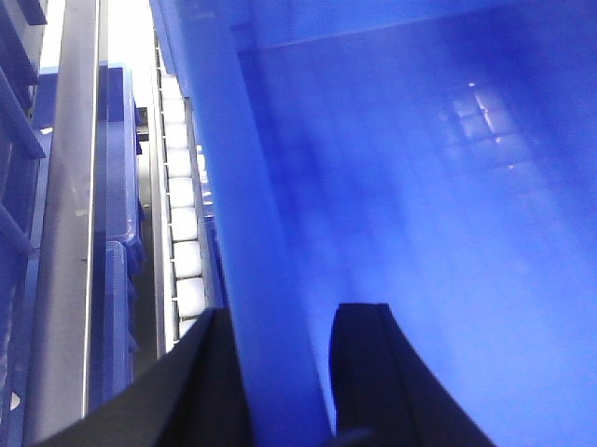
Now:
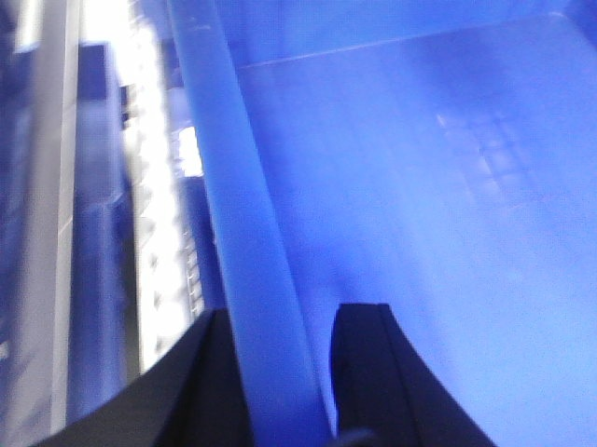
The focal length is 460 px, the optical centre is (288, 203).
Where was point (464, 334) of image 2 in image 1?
[466, 334]
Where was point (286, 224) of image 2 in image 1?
[289, 224]
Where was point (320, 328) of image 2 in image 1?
[323, 328]
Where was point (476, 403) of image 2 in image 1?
[479, 403]
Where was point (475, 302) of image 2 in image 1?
[477, 302]
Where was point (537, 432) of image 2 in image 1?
[540, 432]
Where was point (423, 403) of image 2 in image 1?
on the gripper
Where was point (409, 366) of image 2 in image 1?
on the gripper
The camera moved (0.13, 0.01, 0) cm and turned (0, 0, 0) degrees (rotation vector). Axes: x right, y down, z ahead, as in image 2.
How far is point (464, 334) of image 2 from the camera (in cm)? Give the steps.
Match in image 1: (466, 334)
Lens distortion: small
With the camera's turn undone = (466, 334) rotated by (0, 0, 0) degrees = (466, 334)
Disparity in x = 466 − 464 = 2 px, too small to triangulate
Estimated depth ≈ 26.6 cm
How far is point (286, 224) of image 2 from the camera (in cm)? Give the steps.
Match in image 1: (289, 224)
Lens distortion: small
With the camera's turn undone = (289, 224) rotated by (0, 0, 0) degrees = (289, 224)
Disparity in x = 289 − 286 = 3 px, too small to triangulate
Estimated depth ≈ 29.6 cm
